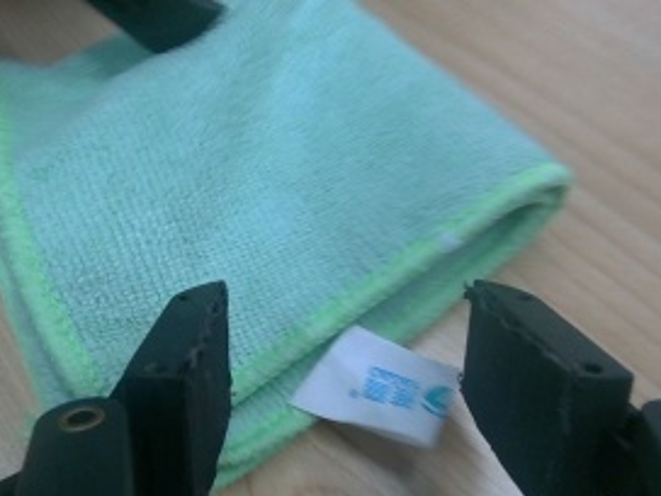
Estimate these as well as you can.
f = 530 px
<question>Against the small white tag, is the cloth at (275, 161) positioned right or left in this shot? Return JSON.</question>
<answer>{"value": "left"}</answer>
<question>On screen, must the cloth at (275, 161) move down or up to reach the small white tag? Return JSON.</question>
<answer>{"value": "down"}</answer>
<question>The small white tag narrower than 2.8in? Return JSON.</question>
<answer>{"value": true}</answer>
